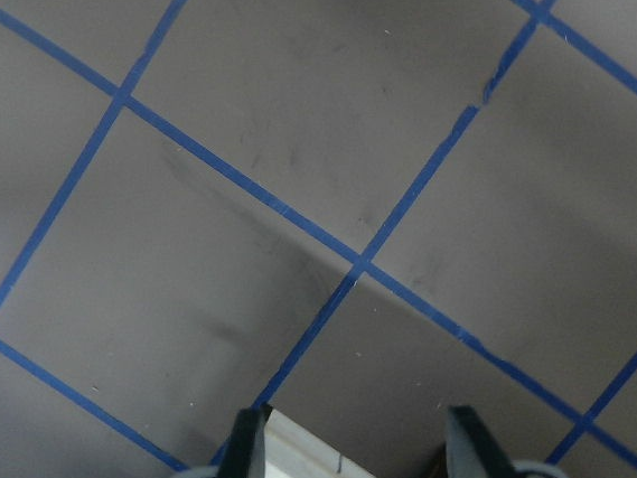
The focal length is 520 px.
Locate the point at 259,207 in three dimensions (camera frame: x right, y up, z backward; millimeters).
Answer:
(-49, 26, -430)

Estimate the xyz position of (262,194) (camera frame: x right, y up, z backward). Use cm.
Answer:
(-4.6, 3.7, -42.9)

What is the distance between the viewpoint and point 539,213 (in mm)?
426

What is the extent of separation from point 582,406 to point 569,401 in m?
0.013

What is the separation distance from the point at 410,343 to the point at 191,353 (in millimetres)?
188

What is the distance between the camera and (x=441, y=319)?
43.9 centimetres

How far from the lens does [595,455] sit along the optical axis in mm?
451

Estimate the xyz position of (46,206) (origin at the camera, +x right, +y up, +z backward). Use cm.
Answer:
(-22.8, 2.7, -43.4)

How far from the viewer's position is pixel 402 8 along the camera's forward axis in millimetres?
408

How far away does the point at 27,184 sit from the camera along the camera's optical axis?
16.99 inches

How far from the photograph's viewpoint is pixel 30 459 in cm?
46.3

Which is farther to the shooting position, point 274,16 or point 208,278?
point 208,278

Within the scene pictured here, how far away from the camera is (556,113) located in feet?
1.364

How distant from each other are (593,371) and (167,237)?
14.91 inches

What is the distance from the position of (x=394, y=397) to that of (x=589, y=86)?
300mm

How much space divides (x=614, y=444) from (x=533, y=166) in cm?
25.4

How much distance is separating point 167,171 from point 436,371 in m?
0.282

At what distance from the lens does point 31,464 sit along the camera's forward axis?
1.520 ft

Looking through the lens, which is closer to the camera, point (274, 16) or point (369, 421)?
point (274, 16)

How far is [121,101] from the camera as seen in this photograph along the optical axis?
421 millimetres
